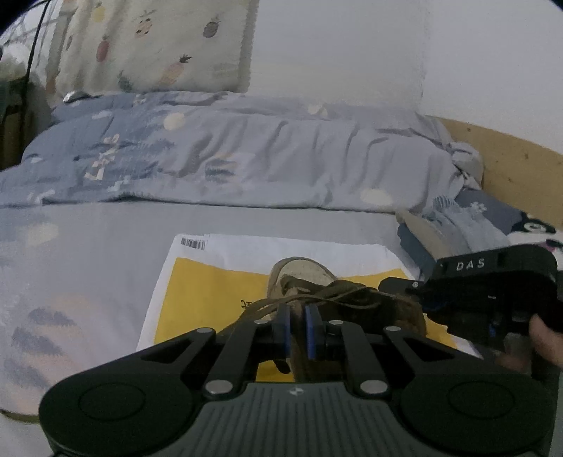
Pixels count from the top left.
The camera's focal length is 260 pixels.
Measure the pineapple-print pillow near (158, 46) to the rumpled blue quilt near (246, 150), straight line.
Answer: 0.83 m.
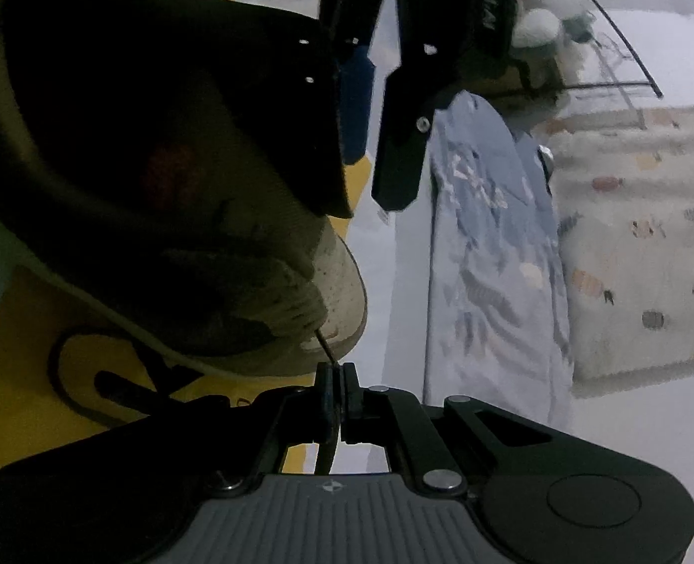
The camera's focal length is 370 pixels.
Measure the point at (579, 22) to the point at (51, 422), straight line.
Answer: 1.68 m.
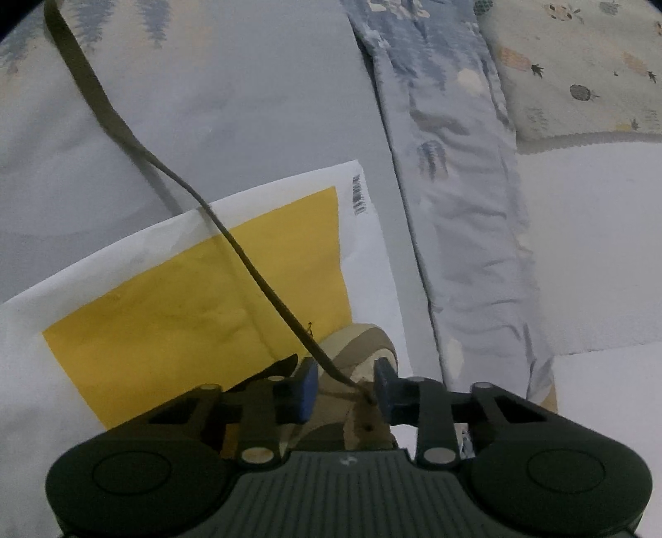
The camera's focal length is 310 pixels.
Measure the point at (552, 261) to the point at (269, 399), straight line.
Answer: 1.38 m.
